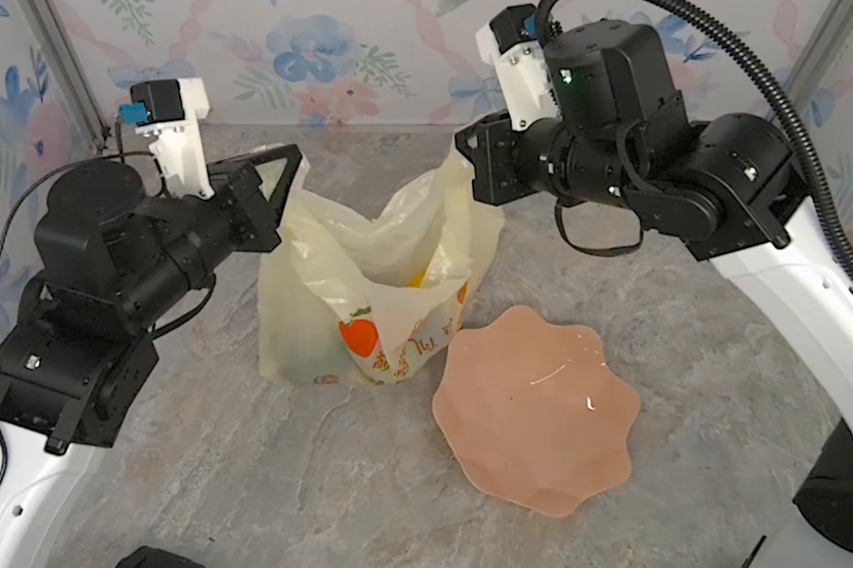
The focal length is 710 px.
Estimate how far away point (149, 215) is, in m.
0.451
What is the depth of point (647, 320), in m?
1.008
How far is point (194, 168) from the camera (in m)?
0.524
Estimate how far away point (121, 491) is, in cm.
85.0
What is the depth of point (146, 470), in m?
0.871
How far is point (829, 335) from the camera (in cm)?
42.2
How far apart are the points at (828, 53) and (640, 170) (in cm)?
88.0
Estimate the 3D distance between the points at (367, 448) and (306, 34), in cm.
63.9
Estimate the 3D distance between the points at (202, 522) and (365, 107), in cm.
71.5
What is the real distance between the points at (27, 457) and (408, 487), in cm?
54.1
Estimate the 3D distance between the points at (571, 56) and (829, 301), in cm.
21.0
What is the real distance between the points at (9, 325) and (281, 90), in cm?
55.6
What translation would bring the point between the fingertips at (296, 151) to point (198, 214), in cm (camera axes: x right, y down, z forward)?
-5.9, 5.3, -9.0
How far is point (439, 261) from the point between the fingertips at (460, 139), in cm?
16.3
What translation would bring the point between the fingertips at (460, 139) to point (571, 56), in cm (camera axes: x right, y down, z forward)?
5.1, -3.4, -20.4
